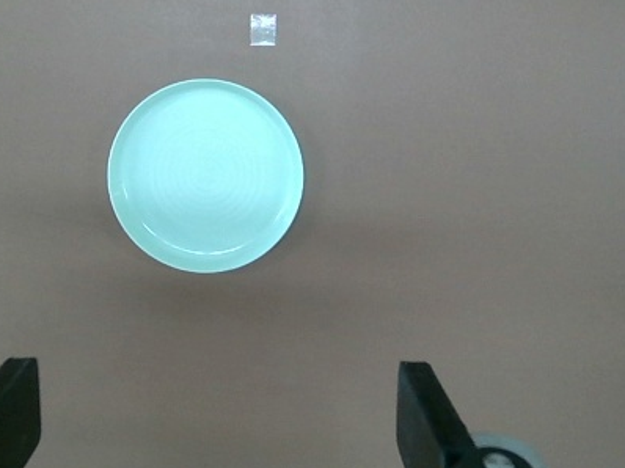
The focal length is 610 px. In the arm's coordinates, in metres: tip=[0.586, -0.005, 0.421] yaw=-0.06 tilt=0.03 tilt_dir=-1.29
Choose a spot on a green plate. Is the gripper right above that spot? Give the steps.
Green plate: pixel (203, 162)
Spot straight below the gripper: (245, 160)
Error right in the picture ≈ -0.040 m
Error up in the picture ≈ -0.001 m
Picture right, in the arm's axes = (cos(yaw), sin(yaw)) = (cos(-0.06), sin(-0.06)) = (0.998, -0.060)
Picture up, in the arm's axes = (-sin(yaw), cos(yaw)) = (0.060, 0.998)
Move = error right × picture right + error up × picture up = -0.040 × (0.998, -0.060) + (-0.001) × (0.060, 0.998) = (-0.040, 0.001) m
Target = tip + move = (0.586, -0.005) + (-0.040, 0.001) = (0.546, -0.004) m
Length of the move = √((-0.040)² + 0.001²) = 0.040 m
Lined up (within 0.02 m)? 0.040 ≥ 0.02, so no
